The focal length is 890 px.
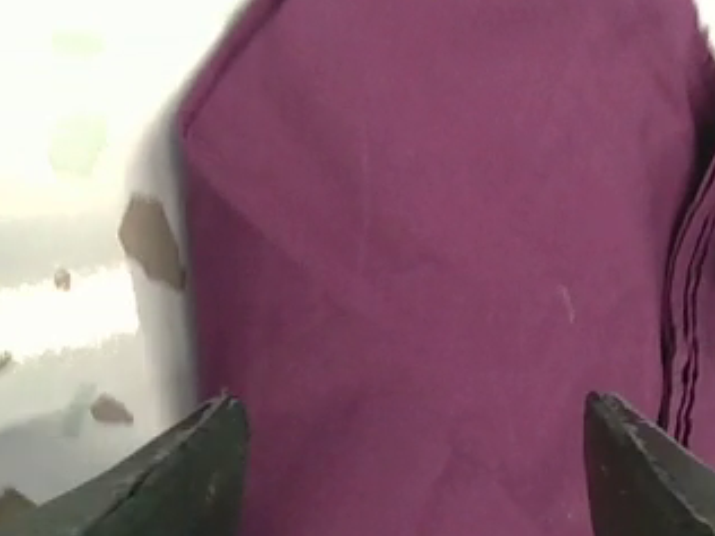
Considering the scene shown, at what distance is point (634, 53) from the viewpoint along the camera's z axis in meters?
0.313

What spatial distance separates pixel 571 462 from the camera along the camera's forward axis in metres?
0.258

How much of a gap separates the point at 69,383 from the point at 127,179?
41 mm

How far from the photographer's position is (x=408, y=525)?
0.209 meters

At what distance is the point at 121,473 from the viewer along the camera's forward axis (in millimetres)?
112

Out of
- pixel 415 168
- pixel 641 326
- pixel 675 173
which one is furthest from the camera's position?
pixel 675 173

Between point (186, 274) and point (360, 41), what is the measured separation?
2.95 inches

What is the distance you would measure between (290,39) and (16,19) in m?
0.059

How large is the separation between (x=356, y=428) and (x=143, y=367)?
0.051 metres

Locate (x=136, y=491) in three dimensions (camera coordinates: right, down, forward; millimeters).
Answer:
(-25, 26, 105)

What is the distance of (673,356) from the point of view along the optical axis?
30.3 cm

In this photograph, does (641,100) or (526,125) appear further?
(641,100)

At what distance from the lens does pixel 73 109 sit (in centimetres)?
17.4

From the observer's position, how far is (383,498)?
0.205 m

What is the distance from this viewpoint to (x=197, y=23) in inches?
7.66

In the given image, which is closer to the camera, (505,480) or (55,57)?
(55,57)

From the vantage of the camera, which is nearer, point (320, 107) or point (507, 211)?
point (320, 107)

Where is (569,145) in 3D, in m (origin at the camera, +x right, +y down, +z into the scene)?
(0.068, -0.039, 0.279)

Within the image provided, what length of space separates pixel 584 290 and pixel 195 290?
13.8 cm

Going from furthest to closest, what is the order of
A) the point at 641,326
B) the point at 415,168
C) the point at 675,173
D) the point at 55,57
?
the point at 675,173 > the point at 641,326 > the point at 415,168 > the point at 55,57

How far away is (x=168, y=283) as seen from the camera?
18.3 centimetres

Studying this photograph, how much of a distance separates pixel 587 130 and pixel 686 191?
68 mm

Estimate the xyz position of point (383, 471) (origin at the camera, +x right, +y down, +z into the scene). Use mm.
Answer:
(6, 47, 206)
